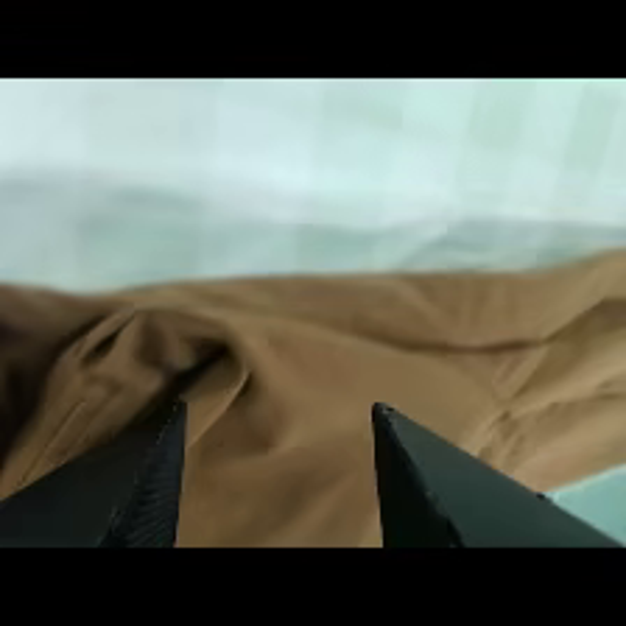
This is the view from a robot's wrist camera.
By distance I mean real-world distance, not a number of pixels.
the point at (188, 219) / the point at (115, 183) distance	27 millimetres
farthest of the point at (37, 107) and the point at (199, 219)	The point at (199, 219)
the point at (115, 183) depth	195 millimetres
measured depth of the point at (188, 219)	213 millimetres
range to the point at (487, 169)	297 millimetres
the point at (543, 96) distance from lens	305 millimetres
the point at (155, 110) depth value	194 millimetres
